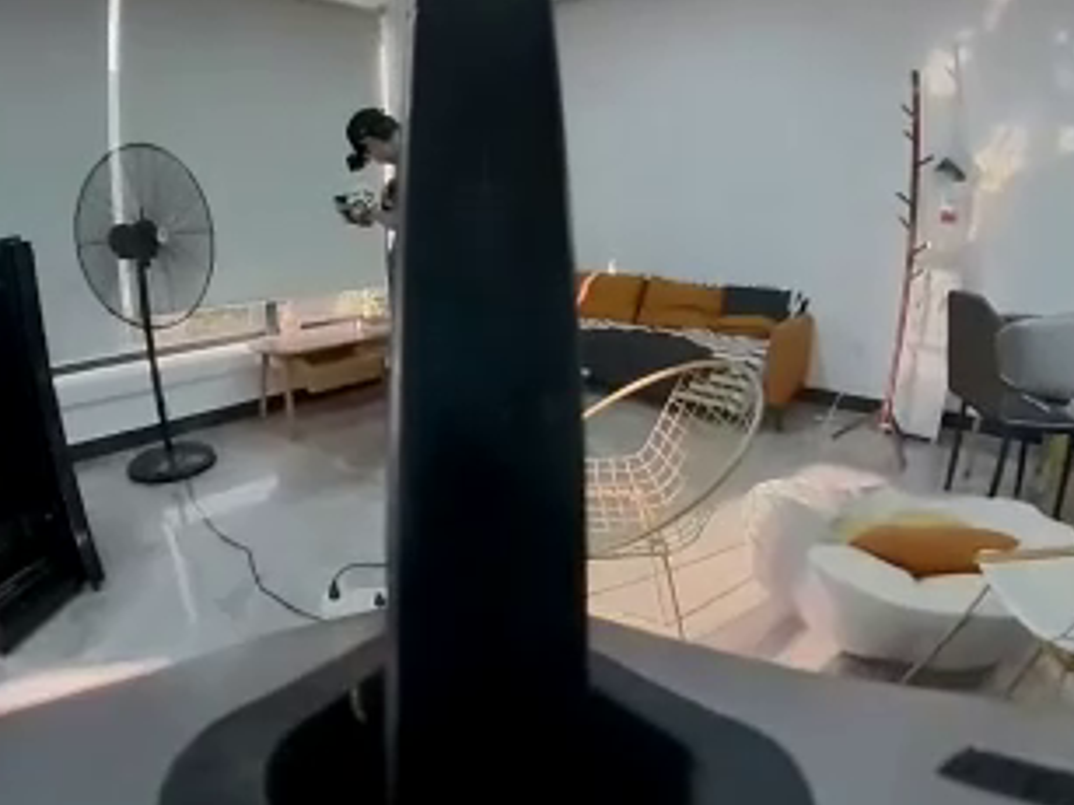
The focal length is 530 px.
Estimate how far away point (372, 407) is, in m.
2.953
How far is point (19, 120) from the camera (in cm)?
201.3
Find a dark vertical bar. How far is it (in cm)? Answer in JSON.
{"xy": [491, 533], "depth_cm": 7.3}
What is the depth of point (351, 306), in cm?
347.0
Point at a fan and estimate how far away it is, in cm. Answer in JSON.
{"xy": [141, 211], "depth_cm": 200.6}
